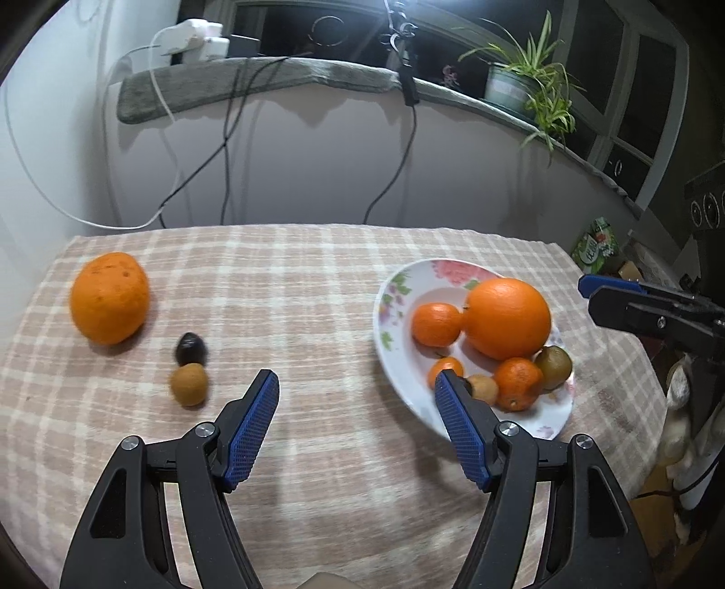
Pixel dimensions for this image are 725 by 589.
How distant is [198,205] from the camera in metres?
0.397

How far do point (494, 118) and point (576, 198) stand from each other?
0.386 metres

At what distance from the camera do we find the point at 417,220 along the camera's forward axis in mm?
522

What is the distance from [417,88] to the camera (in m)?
0.324

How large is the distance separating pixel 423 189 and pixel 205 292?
415mm

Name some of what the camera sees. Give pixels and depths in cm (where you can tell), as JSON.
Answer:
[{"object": "small tan fruit", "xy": [189, 384], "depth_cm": 13.5}, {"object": "lumpy pitted orange", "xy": [108, 296]}, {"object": "bench", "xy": [317, 281], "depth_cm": 24.3}, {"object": "small dark fruit", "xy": [191, 348], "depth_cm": 15.3}]

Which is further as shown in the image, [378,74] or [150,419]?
[378,74]

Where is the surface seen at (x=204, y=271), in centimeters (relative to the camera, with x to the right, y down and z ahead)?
(-13.7, -2.7, 22.2)

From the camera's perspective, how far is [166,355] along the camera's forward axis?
0.530ft

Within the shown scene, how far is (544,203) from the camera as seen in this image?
540mm

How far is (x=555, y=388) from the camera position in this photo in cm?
17.1

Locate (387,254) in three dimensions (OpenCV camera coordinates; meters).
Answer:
(0.032, -0.050, 0.291)

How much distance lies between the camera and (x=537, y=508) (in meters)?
0.121

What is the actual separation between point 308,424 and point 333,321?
0.085 metres

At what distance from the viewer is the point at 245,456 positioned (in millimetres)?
73

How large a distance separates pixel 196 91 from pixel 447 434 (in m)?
0.471

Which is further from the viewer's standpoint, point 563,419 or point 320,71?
point 320,71

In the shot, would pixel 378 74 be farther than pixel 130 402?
Yes
